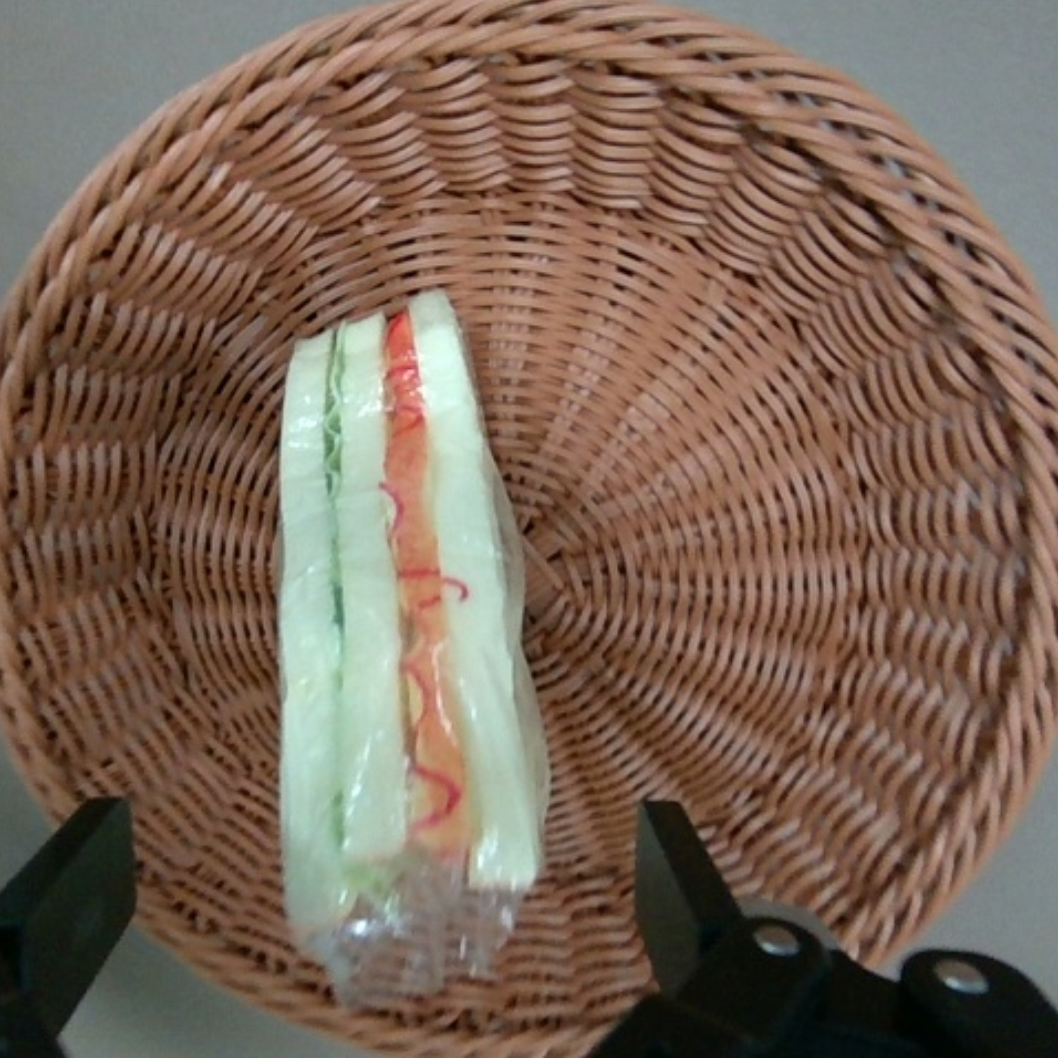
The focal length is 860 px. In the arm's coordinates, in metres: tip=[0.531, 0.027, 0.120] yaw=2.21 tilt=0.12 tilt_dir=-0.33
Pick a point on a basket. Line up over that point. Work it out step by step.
Basket: pixel (786, 415)
Where the gripper would land: (391, 813)
Gap right in the image ~ 0.098 m
Gap up in the image ~ 0.064 m
Image right, in the arm's axes = (cos(yaw), sin(yaw)) = (cos(2.21), sin(2.21)) = (-0.597, 0.803)
Image up, in the arm's axes = (-sin(yaw), cos(yaw)) = (-0.803, -0.597)
Move = gap right * image right + gap up * image up = 0.098 * (-0.597, 0.803) + 0.064 * (-0.803, -0.597) = (-0.110, 0.040) m
New position = tip + move = (0.531, 0.027) + (-0.110, 0.040) = (0.421, 0.067) m
Distance to move = sqrt((-0.110)**2 + 0.040**2) = 0.117 m
Lined up already (within 0.02 m)? 0.117 >= 0.02, so no
